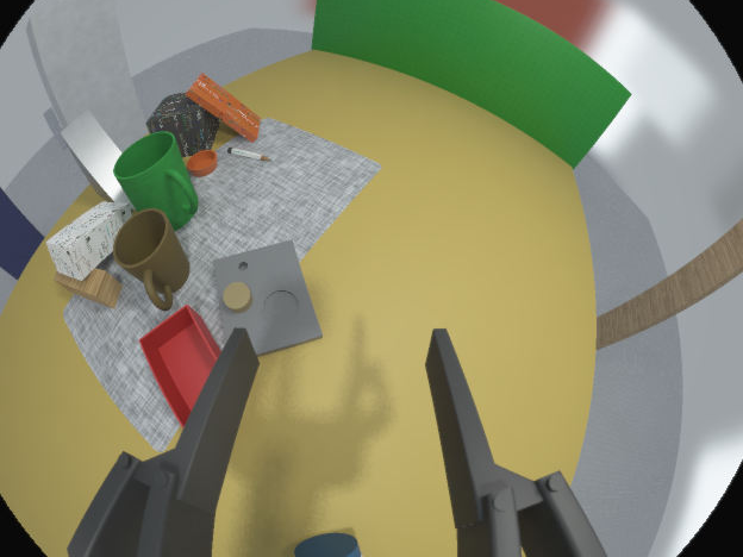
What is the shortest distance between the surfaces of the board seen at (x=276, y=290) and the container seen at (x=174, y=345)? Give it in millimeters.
approximately 5 millimetres
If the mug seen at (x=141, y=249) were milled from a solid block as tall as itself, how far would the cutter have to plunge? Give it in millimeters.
approximately 78 millimetres
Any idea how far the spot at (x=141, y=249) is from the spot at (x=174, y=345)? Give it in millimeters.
approximately 123 millimetres
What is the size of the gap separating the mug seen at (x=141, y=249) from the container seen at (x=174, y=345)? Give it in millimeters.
approximately 10 millimetres
